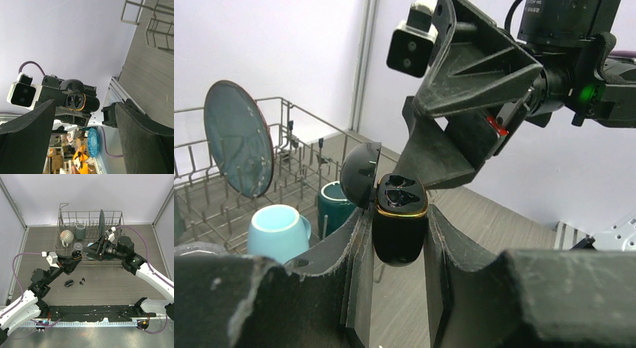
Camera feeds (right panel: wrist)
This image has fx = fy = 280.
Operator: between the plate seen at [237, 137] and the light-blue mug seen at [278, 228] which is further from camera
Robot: The plate is the more distant one.
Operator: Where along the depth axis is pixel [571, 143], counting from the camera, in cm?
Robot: Roughly 67.6 centimetres.
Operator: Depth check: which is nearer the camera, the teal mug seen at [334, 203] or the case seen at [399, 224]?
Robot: The case is closest.
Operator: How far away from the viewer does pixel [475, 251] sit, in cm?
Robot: I'd estimate 8.3 centimetres.
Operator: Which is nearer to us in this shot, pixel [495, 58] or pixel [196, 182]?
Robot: Should be pixel [495, 58].
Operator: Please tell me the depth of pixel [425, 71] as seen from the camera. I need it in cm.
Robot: Roughly 27.9 centimetres from the viewpoint.
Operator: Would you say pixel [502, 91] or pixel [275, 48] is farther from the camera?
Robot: I think pixel [275, 48].
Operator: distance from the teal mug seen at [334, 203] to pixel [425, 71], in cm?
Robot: That's roughly 25.2 centimetres.
